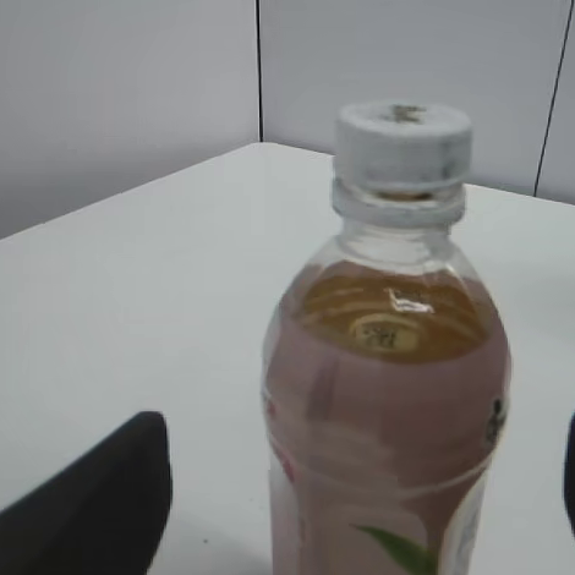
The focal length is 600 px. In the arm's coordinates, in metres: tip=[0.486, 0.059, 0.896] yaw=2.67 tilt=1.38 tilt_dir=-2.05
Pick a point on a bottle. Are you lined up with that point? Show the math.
Bottle: pixel (387, 405)
Spot straight below the gripper: (361, 549)
Error right in the image ≈ 0.003 m
Error up in the image ≈ 0.009 m
Image right, in the arm's axes = (cos(yaw), sin(yaw)) = (cos(2.67), sin(2.67)) = (-0.891, 0.454)
Image up, in the arm's axes = (-sin(yaw), cos(yaw)) = (-0.454, -0.891)
Move = error right * image right + error up * image up = 0.003 * (-0.891, 0.454) + 0.009 * (-0.454, -0.891) = (-0.007, -0.007) m
Goal = tip + move = (0.486, 0.059) + (-0.007, -0.007) = (0.479, 0.052) m
Distance to move = sqrt((-0.007)^2 + (-0.007)^2) = 0.010 m
Lined up (within 0.02 m)? 0.010 < 0.02, so yes
